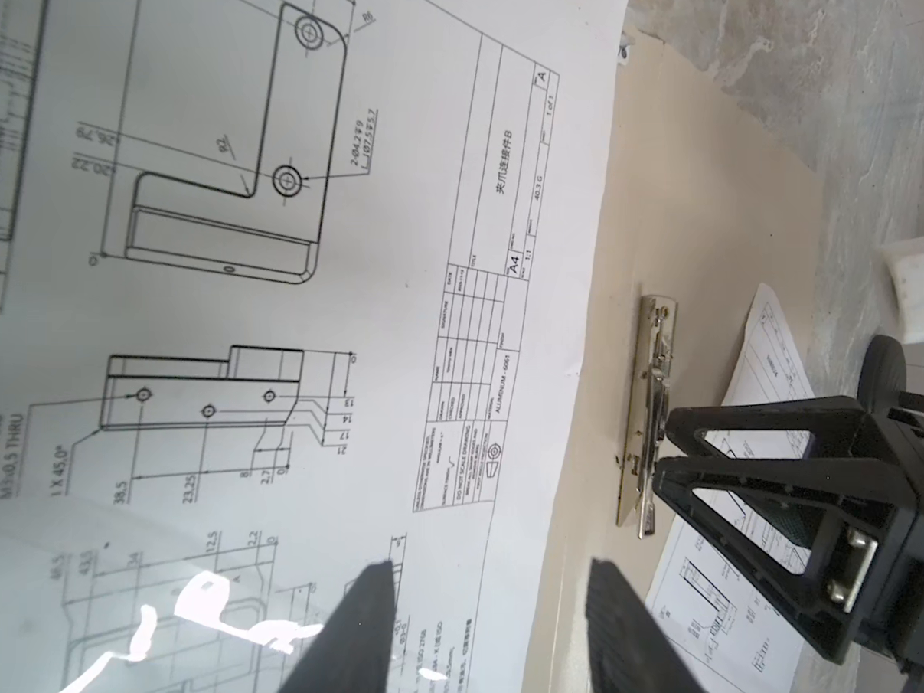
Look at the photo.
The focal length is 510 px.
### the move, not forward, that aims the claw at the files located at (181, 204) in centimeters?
6.8 to the left, 5.3 up

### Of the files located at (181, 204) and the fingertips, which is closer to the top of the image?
the files located at (181, 204)

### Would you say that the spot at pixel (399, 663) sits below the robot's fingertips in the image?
yes

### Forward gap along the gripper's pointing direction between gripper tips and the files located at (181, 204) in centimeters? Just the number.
4.9

